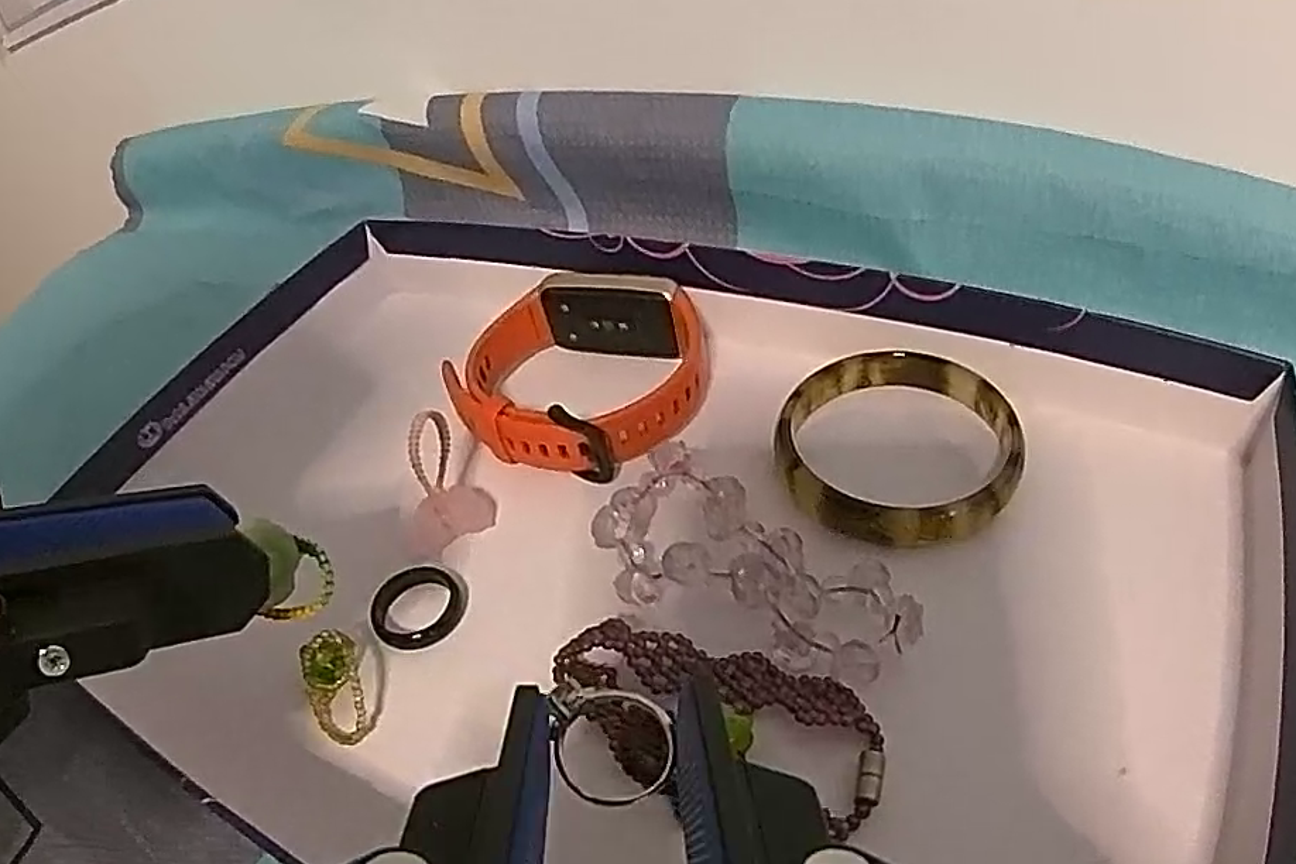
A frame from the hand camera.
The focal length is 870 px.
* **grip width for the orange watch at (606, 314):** 6.8 cm
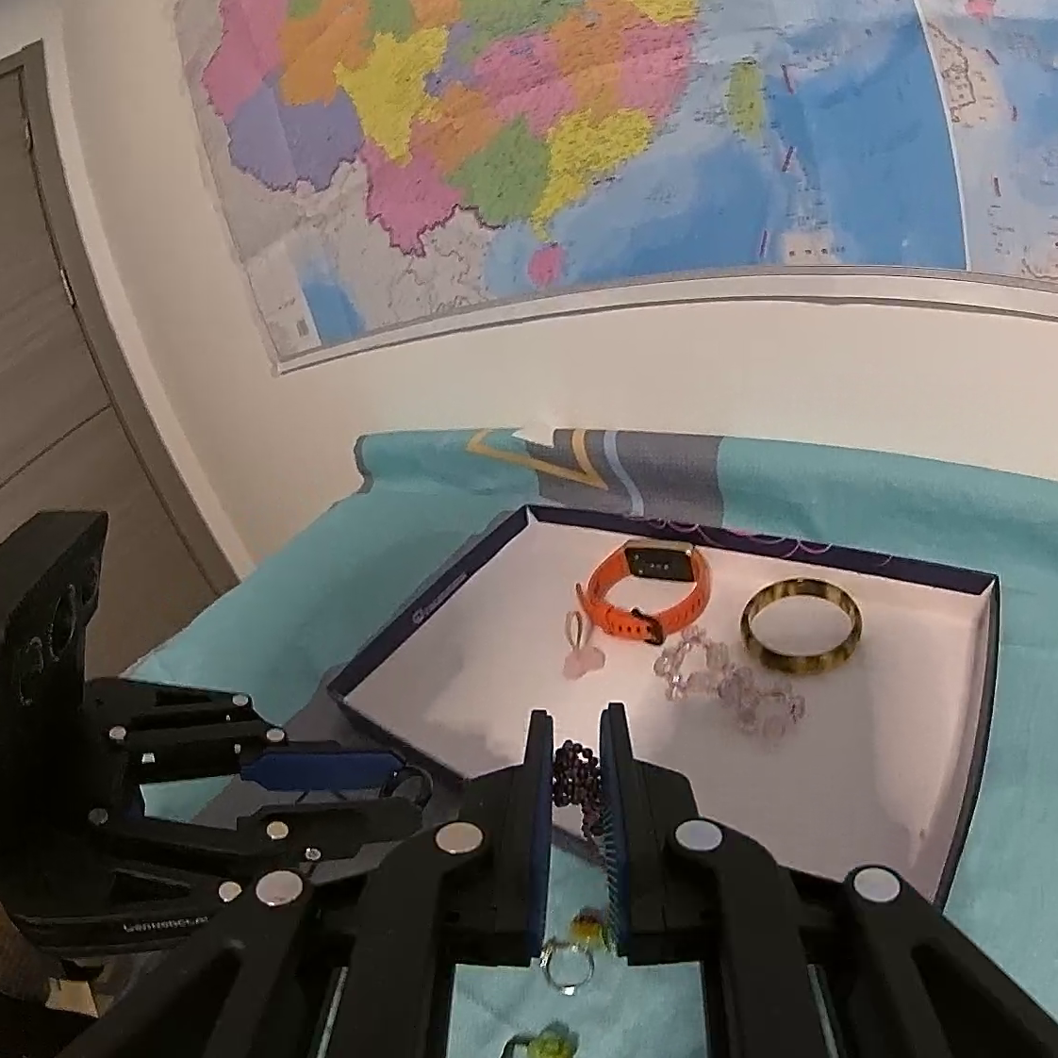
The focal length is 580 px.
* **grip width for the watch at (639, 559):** 6.9 cm
